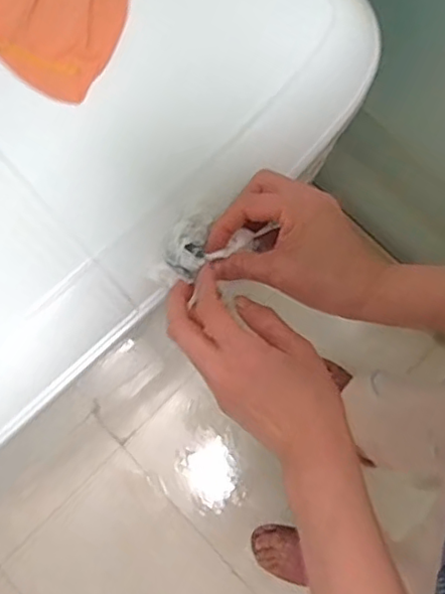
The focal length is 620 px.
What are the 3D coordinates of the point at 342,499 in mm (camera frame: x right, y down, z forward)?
(66, 111, 358)

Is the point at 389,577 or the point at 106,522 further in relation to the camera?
the point at 106,522

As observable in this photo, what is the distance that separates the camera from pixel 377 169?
37.43 inches

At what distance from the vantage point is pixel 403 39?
2.673ft

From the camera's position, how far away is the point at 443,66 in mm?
818

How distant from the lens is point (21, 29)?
0.436 meters

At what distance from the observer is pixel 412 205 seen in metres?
0.957

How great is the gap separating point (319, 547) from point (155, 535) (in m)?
0.893

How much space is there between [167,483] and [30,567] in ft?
0.897

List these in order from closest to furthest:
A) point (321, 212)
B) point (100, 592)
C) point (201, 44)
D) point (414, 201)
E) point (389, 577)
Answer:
point (389, 577) → point (321, 212) → point (201, 44) → point (414, 201) → point (100, 592)

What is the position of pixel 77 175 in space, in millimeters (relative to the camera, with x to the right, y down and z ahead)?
(-105, -87, 438)

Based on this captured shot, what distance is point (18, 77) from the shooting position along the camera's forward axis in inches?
17.28

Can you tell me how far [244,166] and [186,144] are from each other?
0.151ft

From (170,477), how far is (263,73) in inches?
34.66

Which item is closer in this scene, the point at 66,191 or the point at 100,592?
the point at 66,191

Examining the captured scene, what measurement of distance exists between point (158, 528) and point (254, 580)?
191 mm

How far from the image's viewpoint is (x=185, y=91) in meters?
0.458

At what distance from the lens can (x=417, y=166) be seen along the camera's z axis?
36.41 inches

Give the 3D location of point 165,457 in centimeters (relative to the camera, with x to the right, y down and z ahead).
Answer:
(-10.6, 29.6, 118.3)

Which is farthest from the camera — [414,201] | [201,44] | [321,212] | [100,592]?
[100,592]

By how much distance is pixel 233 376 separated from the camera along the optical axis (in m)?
0.387

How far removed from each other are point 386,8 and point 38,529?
1.018 meters
